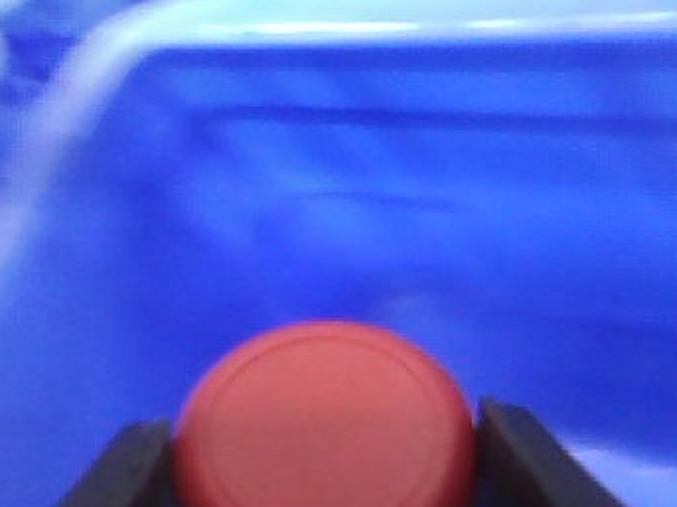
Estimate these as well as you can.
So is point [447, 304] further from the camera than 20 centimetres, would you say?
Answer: yes
